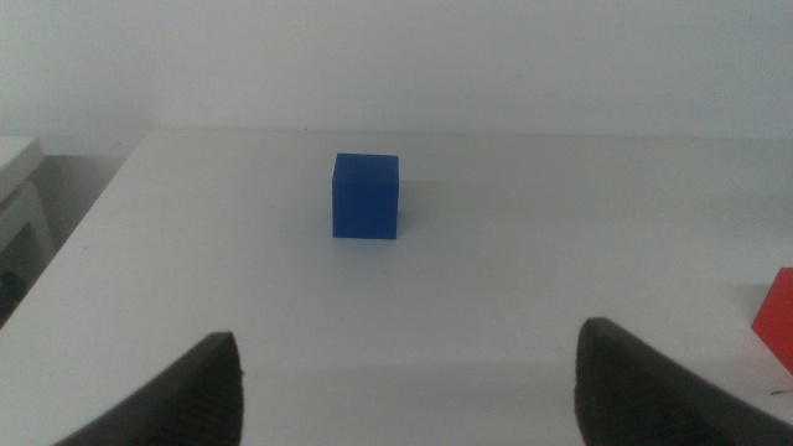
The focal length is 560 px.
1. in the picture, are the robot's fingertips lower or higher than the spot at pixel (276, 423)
In the picture, the robot's fingertips appear higher than the spot at pixel (276, 423).
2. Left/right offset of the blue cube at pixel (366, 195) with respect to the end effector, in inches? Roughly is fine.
1 inch to the left.
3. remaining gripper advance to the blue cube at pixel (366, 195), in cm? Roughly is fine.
30 centimeters.
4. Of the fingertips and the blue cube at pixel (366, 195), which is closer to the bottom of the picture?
The fingertips are closer to the bottom edge than the blue cube at pixel (366, 195).
